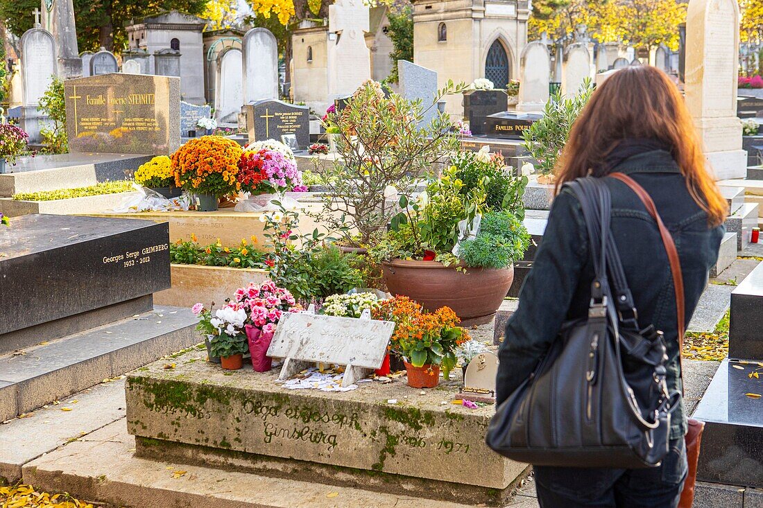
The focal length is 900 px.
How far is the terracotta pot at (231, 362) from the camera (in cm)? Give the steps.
Edges: (220, 362), (242, 362)
True span ~ 10.6 cm
Span in the image = 242 - 220 = 22 px
Depth = focal length * true span / span in the image = 900 * 10.6 / 22 = 433.6 cm
